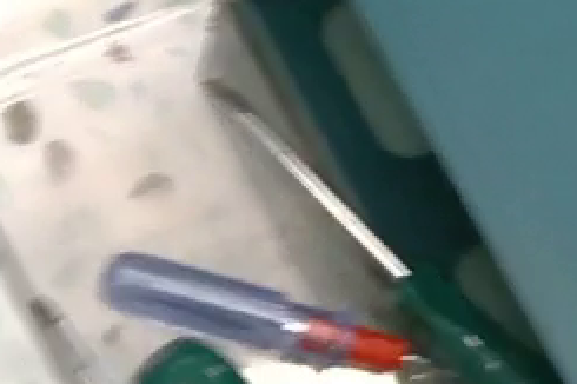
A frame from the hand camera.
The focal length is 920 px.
**Question:** What's the depth of the blue-and-red screwdriver in this frame? (Unit: metres) Tell me briefly.
**Answer:** Its depth is about 0.301 meters.

**Question:** the blue-and-red screwdriver broader than 0.01 meters
**Answer:** yep

**Question:** What's the biggest dimension of the blue-and-red screwdriver? (Unit: metres) Tell me briefly.
**Answer:** It comes to about 0.104 meters.

